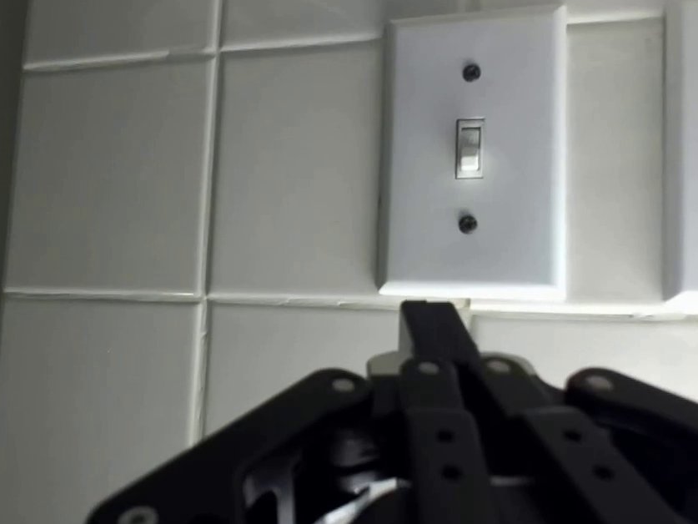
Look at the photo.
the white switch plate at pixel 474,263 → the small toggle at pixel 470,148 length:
1.7 in
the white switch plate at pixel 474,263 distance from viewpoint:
9.1 in
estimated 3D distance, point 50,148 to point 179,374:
5.0 in
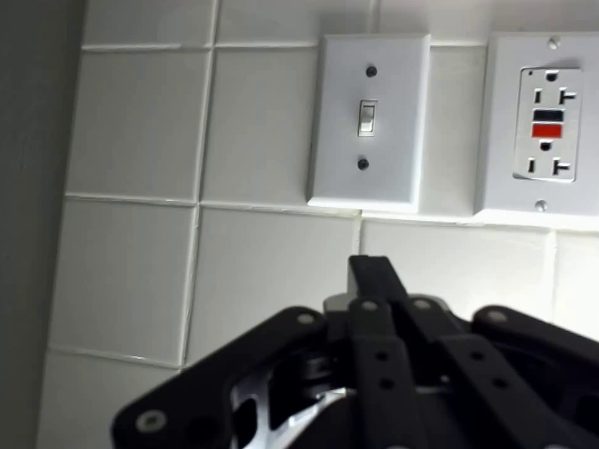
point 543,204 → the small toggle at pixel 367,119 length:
4.5 in
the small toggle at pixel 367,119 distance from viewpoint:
11.4 in
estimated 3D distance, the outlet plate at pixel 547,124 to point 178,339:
10.4 in
